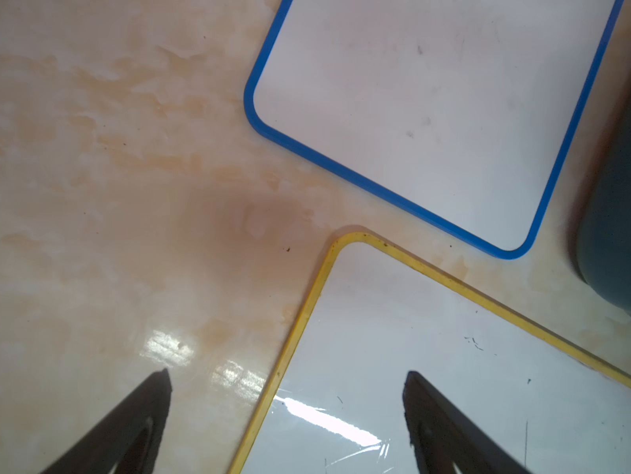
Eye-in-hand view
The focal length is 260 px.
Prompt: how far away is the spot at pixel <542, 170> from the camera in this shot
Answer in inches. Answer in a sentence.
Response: It's about 7.8 inches away.

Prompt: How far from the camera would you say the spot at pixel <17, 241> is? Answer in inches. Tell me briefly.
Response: Approximately 5.0 inches.

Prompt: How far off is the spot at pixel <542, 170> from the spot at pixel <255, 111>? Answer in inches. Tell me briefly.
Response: About 7.7 inches apart.

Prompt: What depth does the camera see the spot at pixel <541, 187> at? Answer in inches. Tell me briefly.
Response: Close to 7.8 inches.

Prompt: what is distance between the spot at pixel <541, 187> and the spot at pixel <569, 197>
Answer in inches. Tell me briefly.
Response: Close to 0.9 inches.

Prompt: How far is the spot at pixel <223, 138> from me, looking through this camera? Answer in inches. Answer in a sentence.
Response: I'd say 5.9 inches.

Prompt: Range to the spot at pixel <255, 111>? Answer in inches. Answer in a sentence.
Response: The depth is 6.0 inches.

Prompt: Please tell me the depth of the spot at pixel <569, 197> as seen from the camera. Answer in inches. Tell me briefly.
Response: Roughly 8.0 inches.

